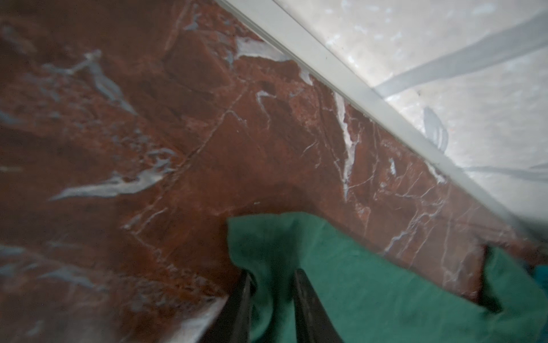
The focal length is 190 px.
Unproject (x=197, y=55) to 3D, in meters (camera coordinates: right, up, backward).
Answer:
(-0.033, 0.047, -0.084)

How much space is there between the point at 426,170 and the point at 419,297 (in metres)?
0.11

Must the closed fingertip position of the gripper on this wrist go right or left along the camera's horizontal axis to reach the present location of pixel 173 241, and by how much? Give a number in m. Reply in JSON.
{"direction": "left", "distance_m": 0.042}

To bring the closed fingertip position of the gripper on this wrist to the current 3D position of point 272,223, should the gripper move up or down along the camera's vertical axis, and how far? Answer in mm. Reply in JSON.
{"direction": "up", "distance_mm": 25}

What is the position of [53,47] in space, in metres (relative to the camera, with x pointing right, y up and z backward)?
(-0.072, 0.038, -0.063)

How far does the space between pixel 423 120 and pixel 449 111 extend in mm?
22

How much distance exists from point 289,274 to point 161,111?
3.76 inches

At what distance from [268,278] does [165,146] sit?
7.8cm

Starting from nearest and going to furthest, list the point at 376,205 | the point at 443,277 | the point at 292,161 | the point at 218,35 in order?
the point at 218,35 < the point at 292,161 < the point at 376,205 < the point at 443,277

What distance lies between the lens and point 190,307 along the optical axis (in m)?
0.09

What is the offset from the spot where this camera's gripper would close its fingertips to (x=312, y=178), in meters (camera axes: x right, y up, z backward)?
(0.025, 0.047, -0.023)

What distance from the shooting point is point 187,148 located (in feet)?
0.27

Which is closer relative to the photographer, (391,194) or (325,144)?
(325,144)

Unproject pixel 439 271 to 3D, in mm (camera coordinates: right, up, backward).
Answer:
(177, -100, -204)

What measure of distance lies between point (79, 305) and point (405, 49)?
0.682 ft

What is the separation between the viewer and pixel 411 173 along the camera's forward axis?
17.0 cm

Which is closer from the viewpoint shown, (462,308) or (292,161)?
(292,161)

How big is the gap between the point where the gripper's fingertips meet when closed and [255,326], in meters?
0.02

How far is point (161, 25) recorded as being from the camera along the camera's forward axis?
0.08 meters

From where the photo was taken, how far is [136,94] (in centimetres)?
7.4

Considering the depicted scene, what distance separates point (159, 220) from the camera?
0.08 m

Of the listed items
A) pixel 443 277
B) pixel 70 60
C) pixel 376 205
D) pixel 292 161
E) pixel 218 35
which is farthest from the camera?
pixel 443 277

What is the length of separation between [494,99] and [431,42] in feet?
0.26

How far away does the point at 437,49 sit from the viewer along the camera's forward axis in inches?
4.85

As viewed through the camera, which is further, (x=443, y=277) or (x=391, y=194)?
(x=443, y=277)

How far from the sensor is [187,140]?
0.274 ft

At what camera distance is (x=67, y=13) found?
0.212 feet
